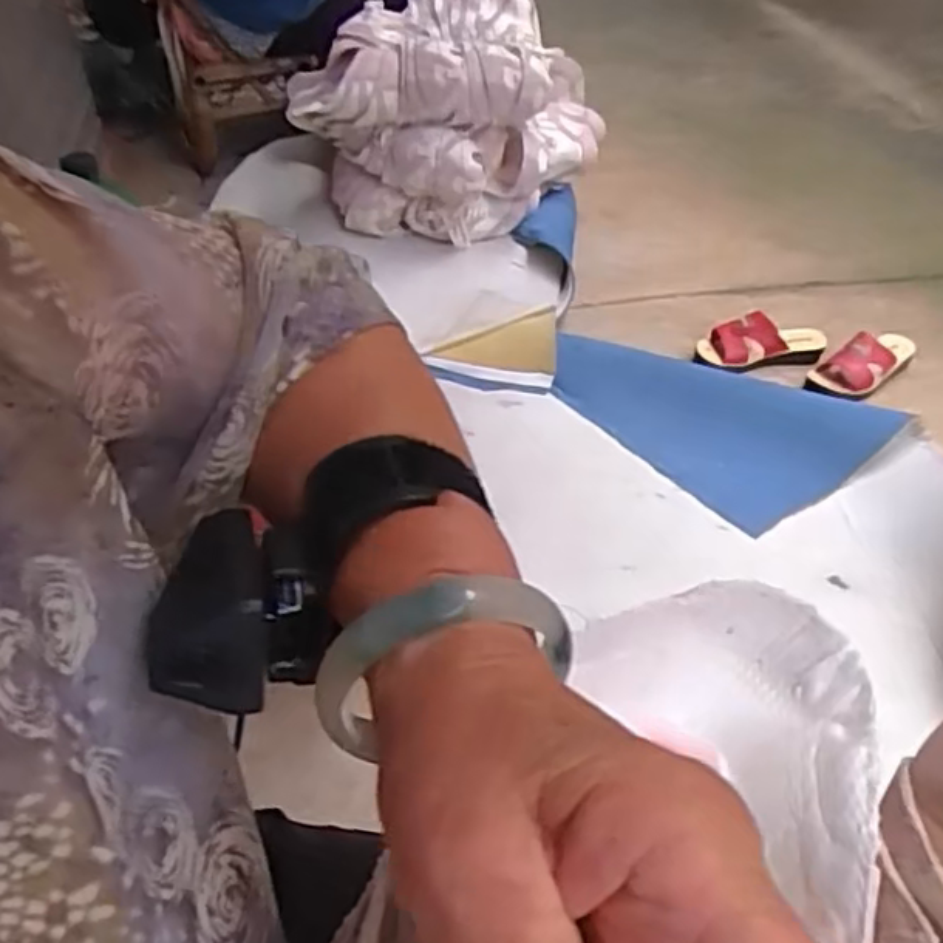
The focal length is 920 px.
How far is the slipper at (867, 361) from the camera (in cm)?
150.3
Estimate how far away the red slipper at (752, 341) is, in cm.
152.5
